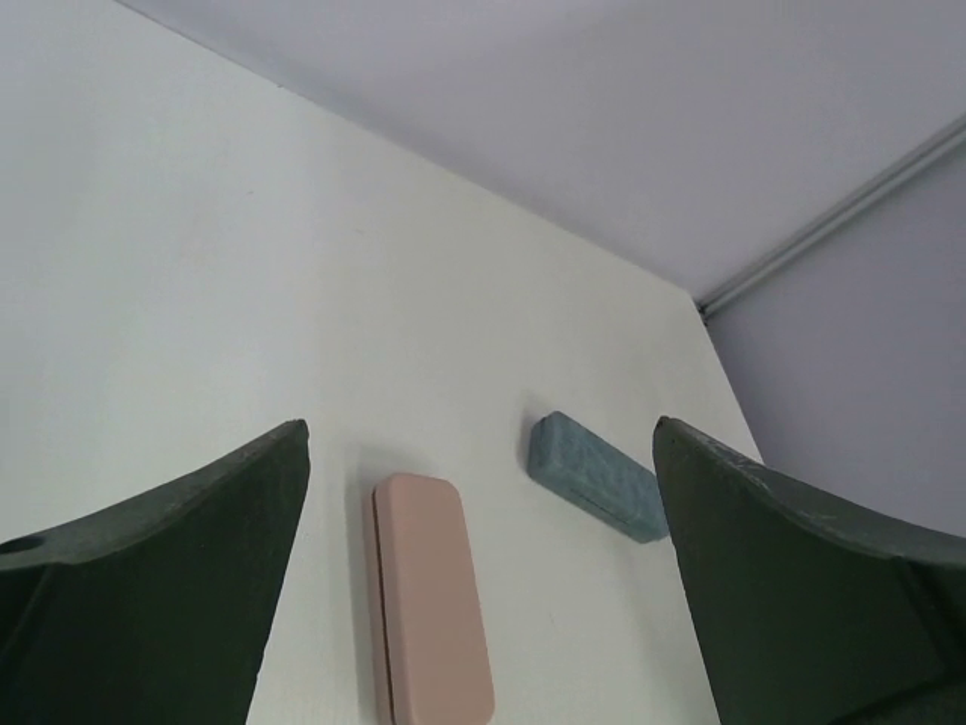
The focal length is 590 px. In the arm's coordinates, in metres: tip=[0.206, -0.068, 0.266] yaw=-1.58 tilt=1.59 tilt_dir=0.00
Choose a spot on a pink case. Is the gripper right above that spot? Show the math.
Pink case: pixel (433, 680)
Where the gripper would land: (197, 658)
Error right in the picture ≈ 0.130 m
Error up in the picture ≈ 0.002 m
Picture right, in the arm's axes = (cos(yaw), sin(yaw)) = (cos(-1.58), sin(-1.58)) = (-0.009, -1.000)
Picture up, in the arm's axes = (-sin(yaw), cos(yaw)) = (1.000, -0.009)
Move = error right × picture right + error up × picture up = 0.130 × (-0.009, -1.000) + 0.002 × (1.000, -0.009) = (0.001, -0.130) m
New position = tip + move = (0.206, -0.068) + (0.001, -0.130) = (0.207, -0.198) m
Length of the move = √(0.001² + (-0.130)²) = 0.130 m
Lined up (within 0.02 m)? 0.130 ≥ 0.02, so no
